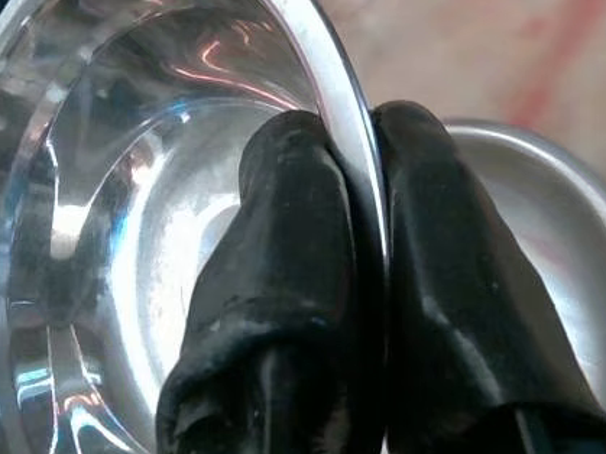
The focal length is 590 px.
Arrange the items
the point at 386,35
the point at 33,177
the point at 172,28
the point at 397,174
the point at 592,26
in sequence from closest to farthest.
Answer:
the point at 397,174 → the point at 172,28 → the point at 33,177 → the point at 592,26 → the point at 386,35

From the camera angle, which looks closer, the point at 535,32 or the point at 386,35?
the point at 535,32

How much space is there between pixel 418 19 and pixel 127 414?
26.7 cm

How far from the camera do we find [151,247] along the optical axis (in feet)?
0.524

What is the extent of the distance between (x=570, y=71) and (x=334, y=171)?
0.204m

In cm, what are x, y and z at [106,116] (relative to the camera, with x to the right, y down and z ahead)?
(-5.2, -2.9, 15.7)

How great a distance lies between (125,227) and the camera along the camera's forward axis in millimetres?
164

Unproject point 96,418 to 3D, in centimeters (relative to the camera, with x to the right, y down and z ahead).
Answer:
(-5.5, 5.1, 16.0)

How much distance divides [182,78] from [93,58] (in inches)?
0.98

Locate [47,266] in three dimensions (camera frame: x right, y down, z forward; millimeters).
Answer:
(-72, 11, 170)

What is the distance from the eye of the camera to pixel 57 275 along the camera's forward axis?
6.68 inches

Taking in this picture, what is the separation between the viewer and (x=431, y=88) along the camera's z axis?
29.3 centimetres

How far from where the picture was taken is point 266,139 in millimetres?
75

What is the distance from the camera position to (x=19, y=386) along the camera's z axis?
0.164 metres

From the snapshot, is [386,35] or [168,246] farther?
[386,35]

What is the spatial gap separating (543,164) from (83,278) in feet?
0.495

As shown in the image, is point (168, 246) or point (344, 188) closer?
point (344, 188)

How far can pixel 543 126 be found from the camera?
0.228 m

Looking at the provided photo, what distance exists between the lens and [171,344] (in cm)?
15.5

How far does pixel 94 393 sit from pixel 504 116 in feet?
0.624

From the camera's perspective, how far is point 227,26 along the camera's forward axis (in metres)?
0.121

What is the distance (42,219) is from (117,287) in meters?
0.030

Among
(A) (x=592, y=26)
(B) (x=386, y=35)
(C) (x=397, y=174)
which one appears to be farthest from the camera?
(B) (x=386, y=35)
